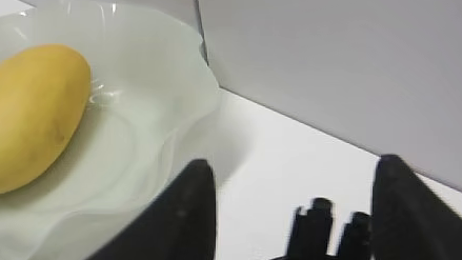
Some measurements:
(1) I need to line up with the plate seen at (155, 86). How far sideways?
(a) 95 millimeters to the right (b) 95 millimeters to the left
Solution: b
(2) What depth would a depth sensor at the camera report for the plate seen at (155, 86)?
(a) 363 millimeters (b) 510 millimeters
Solution: a
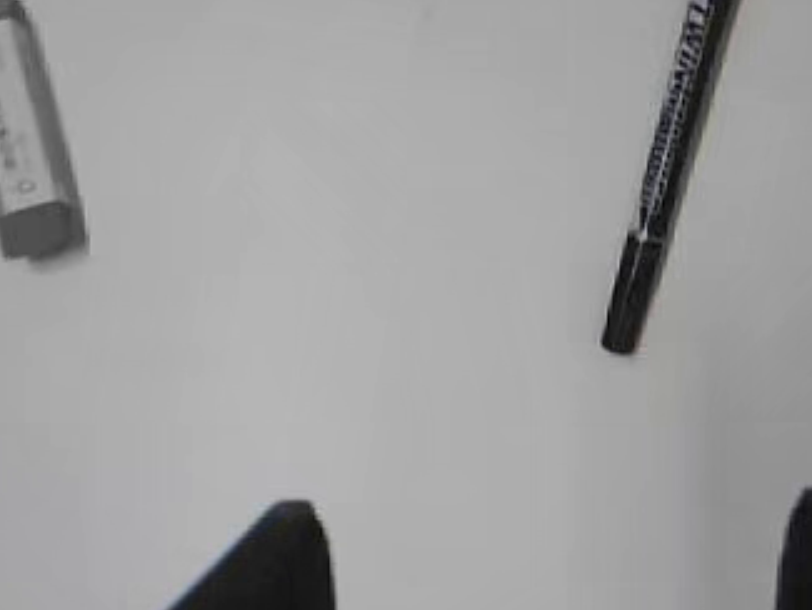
(3) I need to line up with the eraser seen at (8, 106). How far sideways?
(a) 122 millimeters to the left (b) 122 millimeters to the right
Solution: a
(4) What depth would a depth sensor at the camera report for the eraser seen at (8, 106)?
(a) 282 millimeters (b) 619 millimeters (c) 128 millimeters
Solution: a
